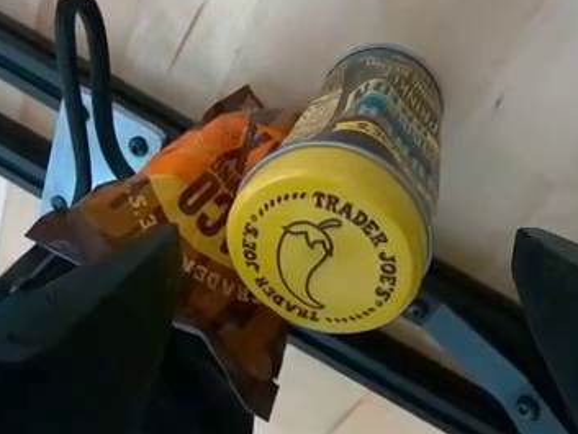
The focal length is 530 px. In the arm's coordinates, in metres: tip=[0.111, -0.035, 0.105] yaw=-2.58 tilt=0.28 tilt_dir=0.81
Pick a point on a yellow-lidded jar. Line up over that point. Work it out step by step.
Yellow-lidded jar: at (336, 239)
Going straight down, the gripper lands at: (346, 220)
Gap right in the picture: about -0.002 m
Gap up in the picture: about -0.006 m
Picture right, in the arm's axes = (cos(yaw), sin(yaw)) = (cos(-2.58), sin(-2.58)) = (-0.846, -0.533)
Picture up, in the arm's axes = (-sin(yaw), cos(yaw)) = (0.533, -0.846)
Move = gap right * picture right + gap up * picture up = -0.002 * (-0.846, -0.533) + (-0.006) * (0.533, -0.846) = (-0.002, 0.006) m
New position = tip + move = (0.111, -0.035) + (-0.002, 0.006) = (0.109, -0.029) m
Length of the move = sqrt((-0.002)^2 + 0.006^2) = 0.006 m
Lined up before the move (within 0.02 m)? 0.006 < 0.02, so yes
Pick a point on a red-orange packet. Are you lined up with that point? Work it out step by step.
Red-orange packet: at (195, 194)
Going straight down, the gripper lands at: (346, 220)
Gap right in the picture: about -0.051 m
Gap up in the picture: about -0.014 m, ignoring height (the point only appears above the landing spot because of the viewpoint)
Picture right, in the arm's axes = (cos(yaw), sin(yaw)) = (cos(-2.58), sin(-2.58)) = (-0.846, -0.533)
Picture up, in the arm's axes = (-sin(yaw), cos(yaw)) = (0.533, -0.846)
Move = gap right * picture right + gap up * picture up = -0.051 * (-0.846, -0.533) + (-0.014) * (0.533, -0.846) = (0.036, 0.039) m
New position = tip + move = (0.111, -0.035) + (0.036, 0.039) = (0.147, 0.004) m
Length of the move = sqrt(0.036^2 + 0.039^2) = 0.053 m
Lined up (within 0.02 m)? 0.053 >= 0.02, so no
